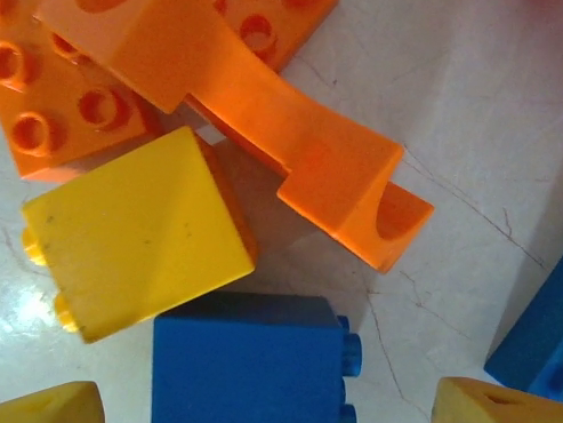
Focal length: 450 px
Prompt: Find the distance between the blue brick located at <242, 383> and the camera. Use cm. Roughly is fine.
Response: 9

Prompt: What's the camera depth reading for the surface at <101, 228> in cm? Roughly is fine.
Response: 9

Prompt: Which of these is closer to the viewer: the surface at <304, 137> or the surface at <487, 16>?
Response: surface at <304, 137>

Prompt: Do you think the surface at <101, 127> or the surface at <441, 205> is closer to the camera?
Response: surface at <101, 127>

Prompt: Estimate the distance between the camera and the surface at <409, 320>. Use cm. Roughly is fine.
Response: 12

